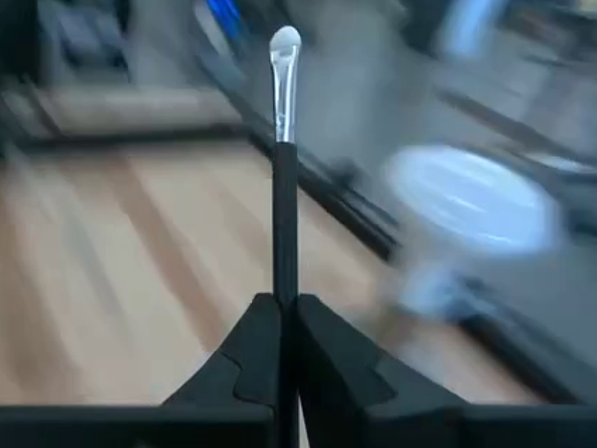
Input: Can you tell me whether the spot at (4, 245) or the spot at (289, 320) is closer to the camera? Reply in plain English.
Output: The spot at (289, 320).
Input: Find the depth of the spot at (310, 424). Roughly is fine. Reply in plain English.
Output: The camera is 84 mm from the spot at (310, 424).
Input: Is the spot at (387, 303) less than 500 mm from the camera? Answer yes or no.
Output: yes
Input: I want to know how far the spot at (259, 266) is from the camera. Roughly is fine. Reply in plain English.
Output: 437 mm, roughly.
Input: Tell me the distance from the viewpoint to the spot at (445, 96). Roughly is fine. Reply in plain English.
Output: Close to 3418 mm.
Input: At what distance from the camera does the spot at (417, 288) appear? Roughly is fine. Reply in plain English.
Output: Maybe 298 mm.
